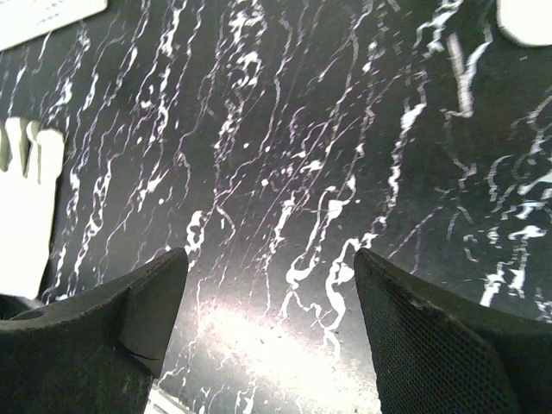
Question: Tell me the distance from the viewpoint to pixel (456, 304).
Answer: 8.3 cm

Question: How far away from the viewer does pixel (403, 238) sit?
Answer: 30.0 cm

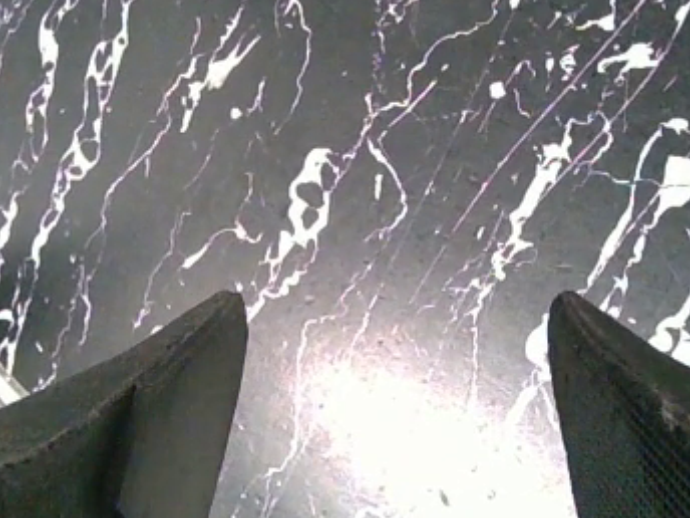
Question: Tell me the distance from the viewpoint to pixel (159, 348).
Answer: 11.3 cm

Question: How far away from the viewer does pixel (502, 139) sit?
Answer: 30.3 cm

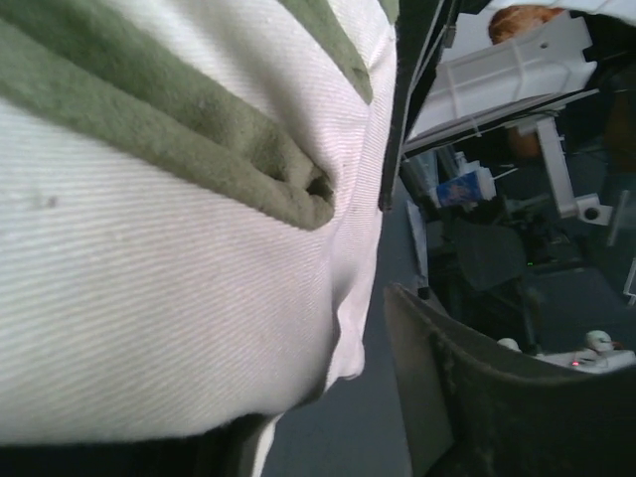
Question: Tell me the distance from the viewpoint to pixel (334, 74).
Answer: 7.0 cm

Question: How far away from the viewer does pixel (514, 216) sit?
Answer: 343.0 cm

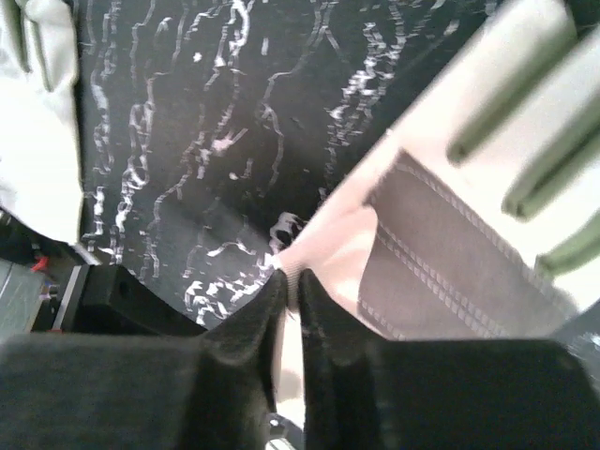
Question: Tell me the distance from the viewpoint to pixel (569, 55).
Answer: 16.6 cm

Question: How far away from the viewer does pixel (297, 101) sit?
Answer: 24.3 cm

